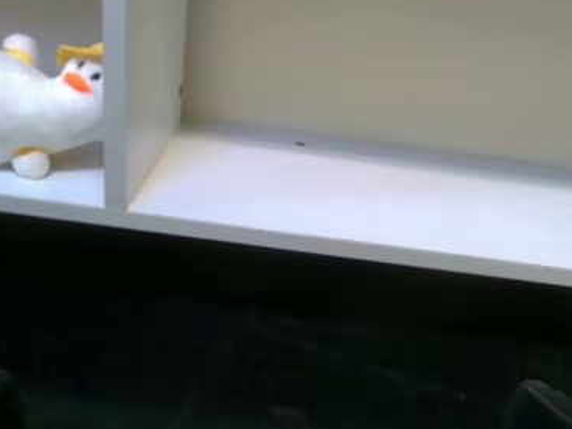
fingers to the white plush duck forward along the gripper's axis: 23 cm.
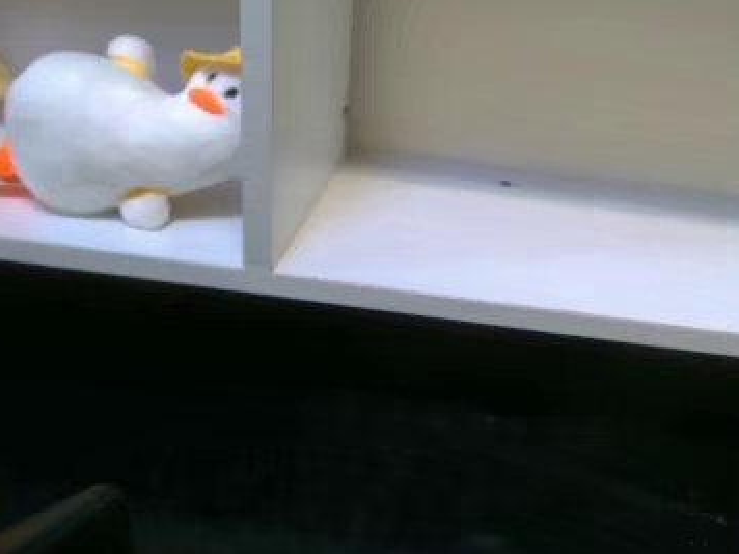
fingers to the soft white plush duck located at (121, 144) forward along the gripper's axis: 23 cm.
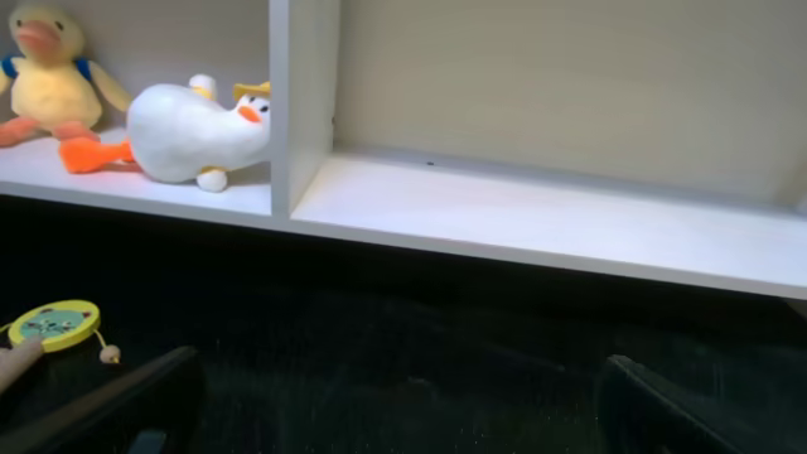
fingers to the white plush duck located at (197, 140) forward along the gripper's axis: 23 cm.
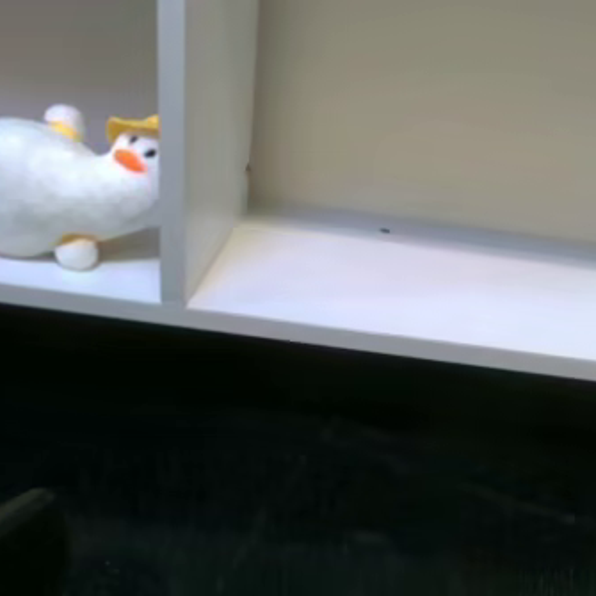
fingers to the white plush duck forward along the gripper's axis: 23 cm.
